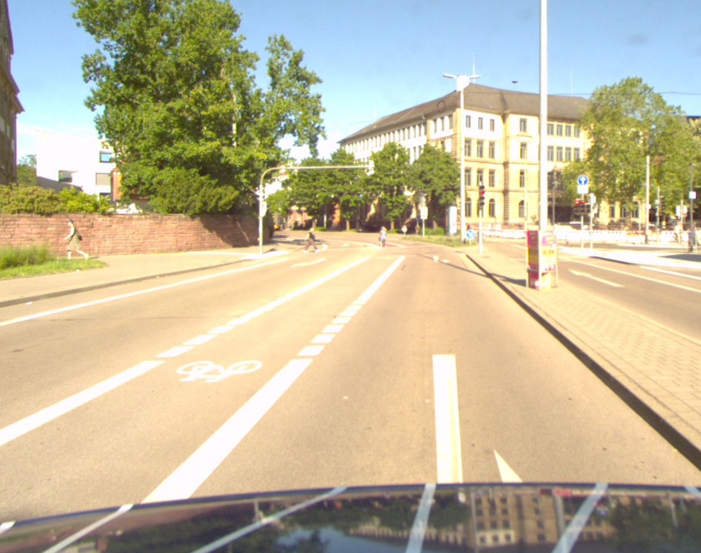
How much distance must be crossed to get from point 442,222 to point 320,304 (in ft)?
223

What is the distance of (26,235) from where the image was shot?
26132 millimetres

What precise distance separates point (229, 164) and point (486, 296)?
26409 mm

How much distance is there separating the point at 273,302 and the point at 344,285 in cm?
329

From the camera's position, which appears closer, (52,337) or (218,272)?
(52,337)

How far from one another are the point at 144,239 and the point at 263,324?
23155 millimetres

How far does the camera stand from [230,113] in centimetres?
3277

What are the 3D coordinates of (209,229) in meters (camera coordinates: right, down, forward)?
(-8.72, -3.19, 34.53)

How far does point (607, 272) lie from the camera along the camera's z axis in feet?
53.5

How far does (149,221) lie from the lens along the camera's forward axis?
30633 millimetres

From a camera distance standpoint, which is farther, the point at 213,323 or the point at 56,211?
the point at 56,211

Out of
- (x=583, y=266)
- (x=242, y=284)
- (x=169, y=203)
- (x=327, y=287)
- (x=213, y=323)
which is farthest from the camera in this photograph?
(x=169, y=203)

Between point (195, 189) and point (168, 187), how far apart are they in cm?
197

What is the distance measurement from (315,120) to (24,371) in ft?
96.9

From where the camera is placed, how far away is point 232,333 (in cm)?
888

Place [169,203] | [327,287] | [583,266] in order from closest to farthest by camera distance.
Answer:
[327,287] < [583,266] < [169,203]

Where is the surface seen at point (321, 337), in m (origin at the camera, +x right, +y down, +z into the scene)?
(-0.36, 0.91, 8.14)

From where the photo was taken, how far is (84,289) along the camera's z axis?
1525cm

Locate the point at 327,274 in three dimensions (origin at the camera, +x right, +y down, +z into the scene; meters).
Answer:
(-0.65, -0.14, 18.49)

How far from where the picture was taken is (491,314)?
30.2 feet

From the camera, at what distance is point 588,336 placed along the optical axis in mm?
6477

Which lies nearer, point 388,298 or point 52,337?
point 52,337

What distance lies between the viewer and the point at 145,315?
36.7 ft
